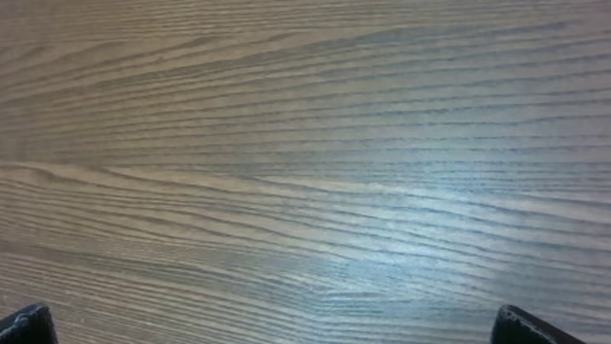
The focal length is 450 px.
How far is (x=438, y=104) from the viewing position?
12.67 inches

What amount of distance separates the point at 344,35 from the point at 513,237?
18.8 centimetres

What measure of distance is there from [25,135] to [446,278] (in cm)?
38.4

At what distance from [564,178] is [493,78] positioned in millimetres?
80

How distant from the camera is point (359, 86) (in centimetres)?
33.9

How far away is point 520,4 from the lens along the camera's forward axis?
327 mm

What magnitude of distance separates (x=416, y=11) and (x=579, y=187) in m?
0.165

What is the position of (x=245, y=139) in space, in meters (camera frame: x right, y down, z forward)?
(-0.047, -0.026, 0.349)

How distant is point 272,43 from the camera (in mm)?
365

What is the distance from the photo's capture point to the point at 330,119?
0.337 m

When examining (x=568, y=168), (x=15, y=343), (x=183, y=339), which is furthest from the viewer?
(x=183, y=339)

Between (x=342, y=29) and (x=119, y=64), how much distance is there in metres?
0.204

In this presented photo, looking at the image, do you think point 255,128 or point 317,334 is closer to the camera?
point 317,334

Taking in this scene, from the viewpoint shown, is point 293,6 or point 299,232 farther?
point 293,6

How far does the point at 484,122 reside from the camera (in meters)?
0.311

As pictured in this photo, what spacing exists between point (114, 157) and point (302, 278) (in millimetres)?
193

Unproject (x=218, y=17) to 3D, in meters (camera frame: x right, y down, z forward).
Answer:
(-0.077, -0.135, 0.385)

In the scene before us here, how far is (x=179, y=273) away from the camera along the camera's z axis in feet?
1.095

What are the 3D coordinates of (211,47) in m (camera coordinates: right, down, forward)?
(-0.081, -0.106, 0.379)

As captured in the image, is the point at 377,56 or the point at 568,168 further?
the point at 377,56

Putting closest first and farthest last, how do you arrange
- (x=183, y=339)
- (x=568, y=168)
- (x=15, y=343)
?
(x=15, y=343) → (x=568, y=168) → (x=183, y=339)

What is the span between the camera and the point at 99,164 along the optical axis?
0.375 meters

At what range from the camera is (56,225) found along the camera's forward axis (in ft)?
1.214
